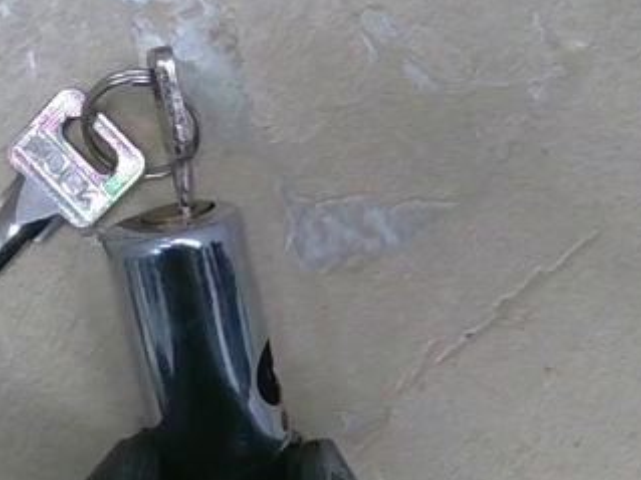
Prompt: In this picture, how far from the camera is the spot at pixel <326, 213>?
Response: In this image, the depth of the spot at pixel <326, 213> is roughly 5.8 inches.

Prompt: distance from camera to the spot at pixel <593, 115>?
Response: The camera is separated from the spot at pixel <593, 115> by 6.0 inches.

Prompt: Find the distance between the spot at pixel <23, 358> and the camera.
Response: The depth of the spot at pixel <23, 358> is 5.6 inches.

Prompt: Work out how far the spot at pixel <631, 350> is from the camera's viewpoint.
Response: The spot at pixel <631, 350> sits 6.3 inches from the camera.

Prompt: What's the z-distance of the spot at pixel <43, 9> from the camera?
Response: From the lens, the spot at pixel <43, 9> is about 5.3 inches away.

